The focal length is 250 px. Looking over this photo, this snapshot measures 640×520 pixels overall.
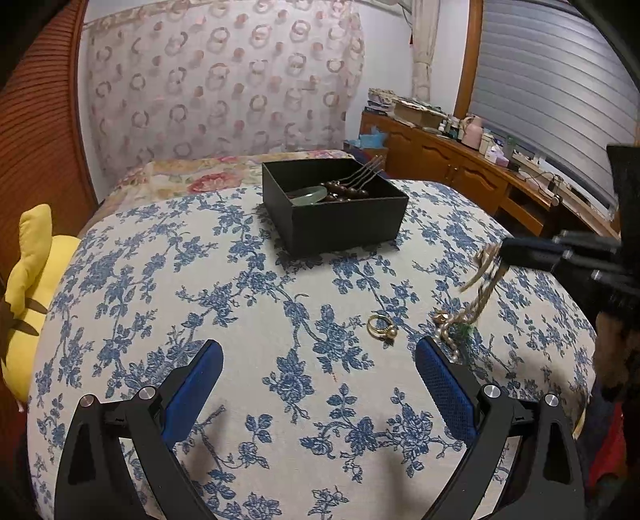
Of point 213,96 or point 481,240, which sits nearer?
point 481,240

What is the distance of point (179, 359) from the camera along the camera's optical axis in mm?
146

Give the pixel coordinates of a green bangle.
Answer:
(307, 197)

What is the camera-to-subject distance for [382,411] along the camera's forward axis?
5.37 inches

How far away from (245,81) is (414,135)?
4.459 feet

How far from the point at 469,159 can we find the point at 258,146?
163.0 cm

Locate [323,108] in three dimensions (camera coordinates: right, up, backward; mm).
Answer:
(35, 1418, -1793)

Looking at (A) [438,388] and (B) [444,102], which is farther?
(B) [444,102]

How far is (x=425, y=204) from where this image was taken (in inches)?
14.67

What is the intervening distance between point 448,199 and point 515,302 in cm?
26.1

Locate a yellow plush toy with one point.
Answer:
(29, 280)

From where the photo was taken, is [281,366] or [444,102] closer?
[281,366]

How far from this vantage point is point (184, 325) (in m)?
0.167

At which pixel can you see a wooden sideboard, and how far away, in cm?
(460, 164), 123.3 cm

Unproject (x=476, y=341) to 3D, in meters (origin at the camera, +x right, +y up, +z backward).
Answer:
(0.140, -0.061, -0.181)

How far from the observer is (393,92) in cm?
183.5

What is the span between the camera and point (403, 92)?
1.774 metres

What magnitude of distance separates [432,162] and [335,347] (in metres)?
1.676

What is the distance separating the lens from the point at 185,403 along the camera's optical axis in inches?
2.75

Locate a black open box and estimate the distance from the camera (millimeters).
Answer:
(344, 218), 224 millimeters

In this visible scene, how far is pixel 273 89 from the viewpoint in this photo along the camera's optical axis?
1.549 m

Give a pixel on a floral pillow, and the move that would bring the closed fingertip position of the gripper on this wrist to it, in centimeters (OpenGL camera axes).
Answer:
(223, 170), offset (-48.6, 55.3, -97.6)

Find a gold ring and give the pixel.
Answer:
(382, 326)
